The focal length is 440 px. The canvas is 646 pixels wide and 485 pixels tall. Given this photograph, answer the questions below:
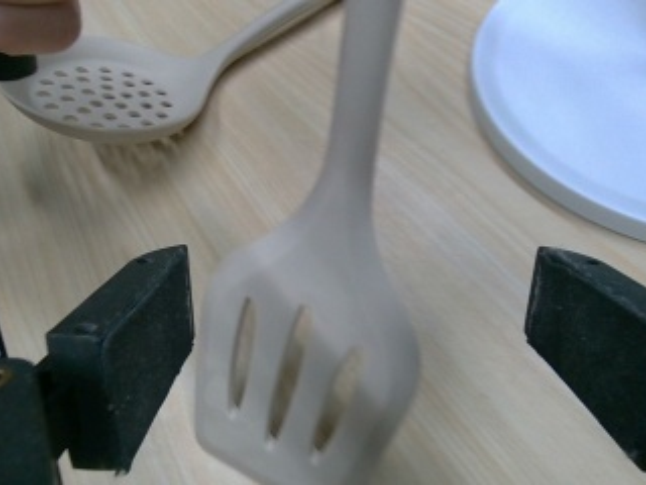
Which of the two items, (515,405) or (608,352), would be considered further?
(515,405)

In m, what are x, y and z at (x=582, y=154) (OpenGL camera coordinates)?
(0.123, 0.042, -0.207)

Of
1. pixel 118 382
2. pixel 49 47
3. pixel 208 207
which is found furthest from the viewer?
pixel 208 207

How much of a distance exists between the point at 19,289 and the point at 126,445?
0.630 feet

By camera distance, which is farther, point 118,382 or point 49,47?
point 49,47

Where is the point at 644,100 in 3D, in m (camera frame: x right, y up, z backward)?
(0.162, 0.071, -0.219)

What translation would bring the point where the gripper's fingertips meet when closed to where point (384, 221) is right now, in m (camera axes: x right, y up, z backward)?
(0.021, 0.017, -0.101)

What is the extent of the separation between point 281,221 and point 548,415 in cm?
14.1

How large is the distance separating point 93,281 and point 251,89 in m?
0.142

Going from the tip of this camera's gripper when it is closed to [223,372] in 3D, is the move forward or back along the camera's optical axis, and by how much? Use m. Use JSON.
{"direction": "forward", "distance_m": 0.049}

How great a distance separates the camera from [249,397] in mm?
156

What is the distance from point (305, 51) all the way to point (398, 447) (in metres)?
0.233

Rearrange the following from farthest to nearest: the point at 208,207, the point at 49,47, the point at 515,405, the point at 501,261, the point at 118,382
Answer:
the point at 208,207 → the point at 501,261 → the point at 515,405 → the point at 49,47 → the point at 118,382

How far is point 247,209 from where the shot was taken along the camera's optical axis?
0.226 metres

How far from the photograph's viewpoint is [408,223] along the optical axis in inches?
8.32

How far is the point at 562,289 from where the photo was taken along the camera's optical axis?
89 millimetres

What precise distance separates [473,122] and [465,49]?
0.058m

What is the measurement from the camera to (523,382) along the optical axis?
0.171 meters

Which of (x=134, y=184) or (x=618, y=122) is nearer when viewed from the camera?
(x=618, y=122)

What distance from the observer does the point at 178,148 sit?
0.252 meters

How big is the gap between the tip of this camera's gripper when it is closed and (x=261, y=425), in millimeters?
80

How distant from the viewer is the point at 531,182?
21.2 centimetres

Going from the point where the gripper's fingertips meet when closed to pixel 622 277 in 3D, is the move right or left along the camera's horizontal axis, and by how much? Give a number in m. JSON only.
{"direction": "right", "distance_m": 0.048}

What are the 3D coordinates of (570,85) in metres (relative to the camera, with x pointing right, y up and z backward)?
(0.130, 0.082, -0.229)

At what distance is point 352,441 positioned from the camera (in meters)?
0.153

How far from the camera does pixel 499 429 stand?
0.540 ft

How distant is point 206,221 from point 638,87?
0.231 m
